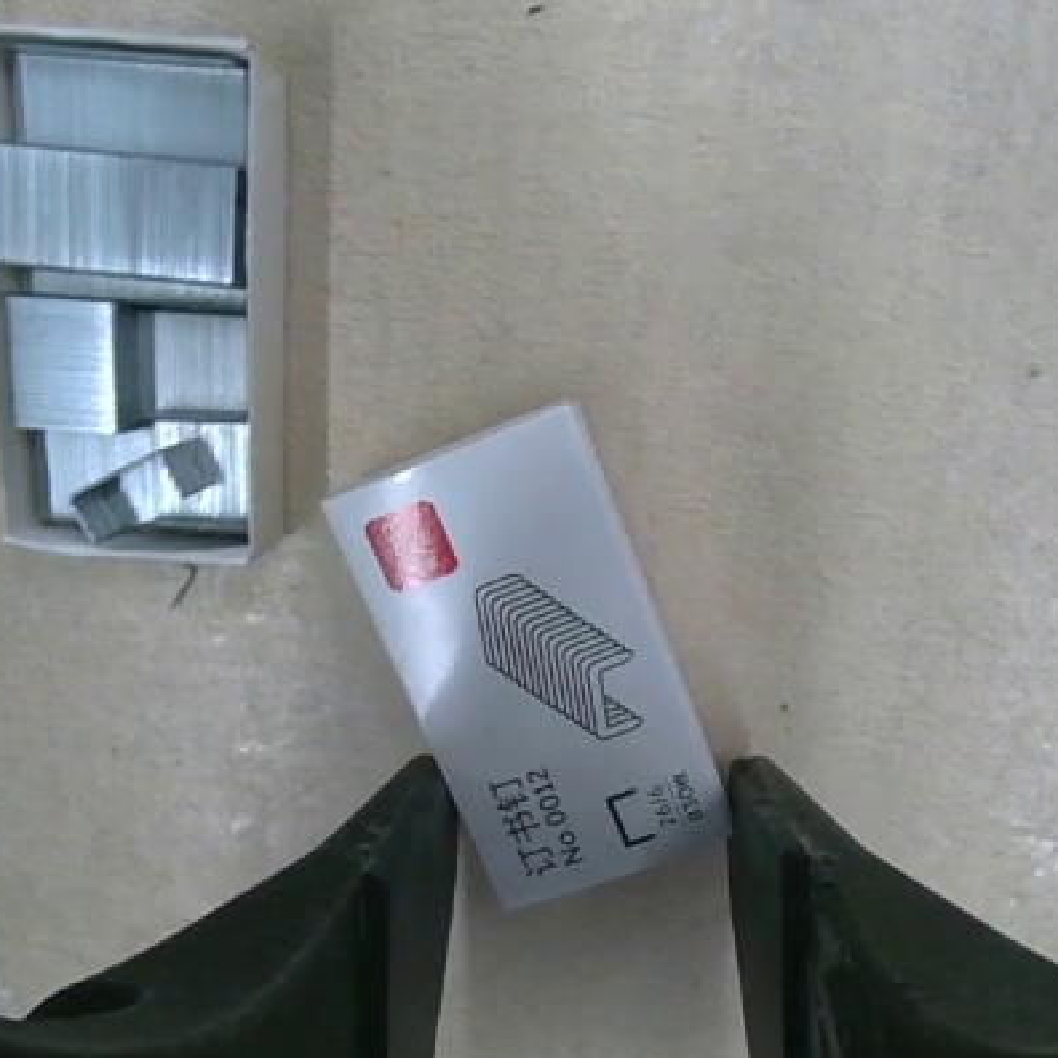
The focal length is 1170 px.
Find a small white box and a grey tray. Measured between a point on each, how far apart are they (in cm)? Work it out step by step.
Small white box: pixel (549, 642), depth ≈ 13.0 cm
Grey tray: pixel (268, 241), depth ≈ 13.0 cm
Offset across the image ≈ 5.5 cm
Depth offset = 13.0 - 13.0 = 0.0 cm
Total distance = √(offset across the image² + depth offset²) = √(5.5² + 0.0²) = 5.5 cm
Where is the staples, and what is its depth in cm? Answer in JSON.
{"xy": [113, 215], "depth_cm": 12.3}
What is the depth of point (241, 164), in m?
0.123
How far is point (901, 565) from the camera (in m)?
0.144
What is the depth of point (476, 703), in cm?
13.3
